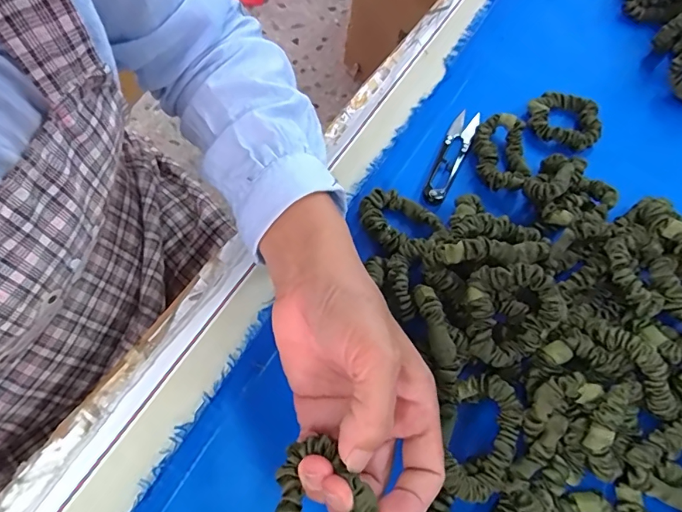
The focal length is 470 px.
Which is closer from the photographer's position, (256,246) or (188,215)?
(256,246)

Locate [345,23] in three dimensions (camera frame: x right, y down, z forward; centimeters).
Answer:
(1.2, -70.6, 141.5)

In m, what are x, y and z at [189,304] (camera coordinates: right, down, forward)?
(-0.110, 0.035, 0.334)

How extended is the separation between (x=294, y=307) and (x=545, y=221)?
0.223 meters

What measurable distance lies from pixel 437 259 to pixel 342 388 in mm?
113

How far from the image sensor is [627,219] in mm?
363

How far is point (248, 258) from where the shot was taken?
0.340 metres

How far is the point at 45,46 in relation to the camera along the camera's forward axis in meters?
0.211

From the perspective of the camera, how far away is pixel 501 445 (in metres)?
0.292

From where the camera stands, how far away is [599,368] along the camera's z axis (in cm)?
30.9

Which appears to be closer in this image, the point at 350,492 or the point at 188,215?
the point at 350,492

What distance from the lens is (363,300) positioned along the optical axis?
23.3 cm

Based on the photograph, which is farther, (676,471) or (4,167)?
(676,471)

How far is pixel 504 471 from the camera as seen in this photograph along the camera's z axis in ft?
0.942

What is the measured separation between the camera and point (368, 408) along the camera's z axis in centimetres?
21.2

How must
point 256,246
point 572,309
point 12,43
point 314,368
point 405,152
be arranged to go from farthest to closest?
1. point 405,152
2. point 572,309
3. point 256,246
4. point 314,368
5. point 12,43

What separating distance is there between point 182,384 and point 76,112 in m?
0.175

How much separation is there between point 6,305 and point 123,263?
14.7 cm

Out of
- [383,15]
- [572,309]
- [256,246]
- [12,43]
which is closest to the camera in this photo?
[12,43]

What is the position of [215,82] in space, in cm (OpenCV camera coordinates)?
(-8.5, -11.7, 31.1)

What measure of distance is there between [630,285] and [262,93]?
11.01 inches

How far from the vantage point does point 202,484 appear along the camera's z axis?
0.288m

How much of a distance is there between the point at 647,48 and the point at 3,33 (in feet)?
1.765
